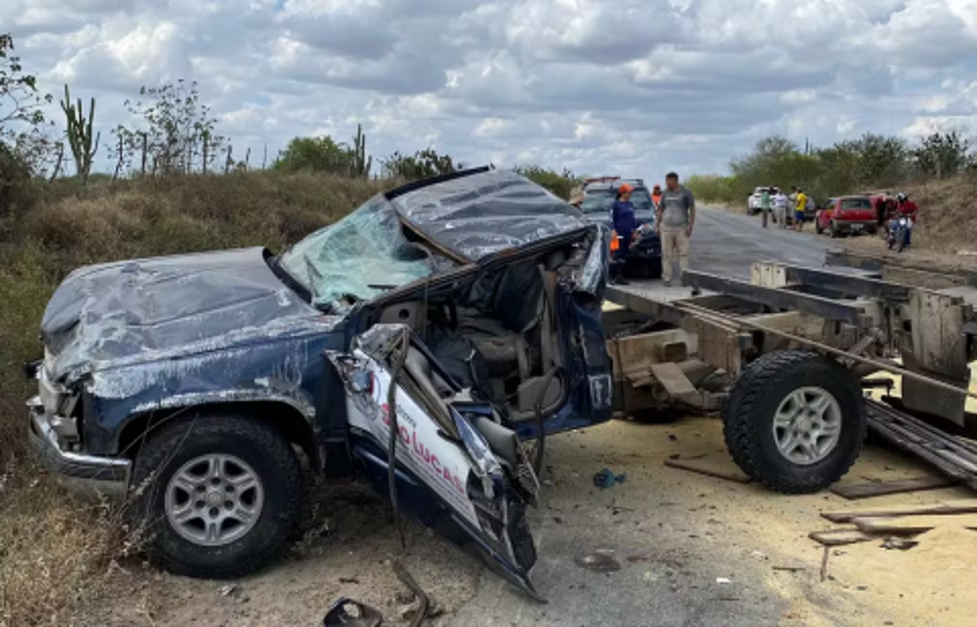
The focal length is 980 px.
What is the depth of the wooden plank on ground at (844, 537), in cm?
530.5
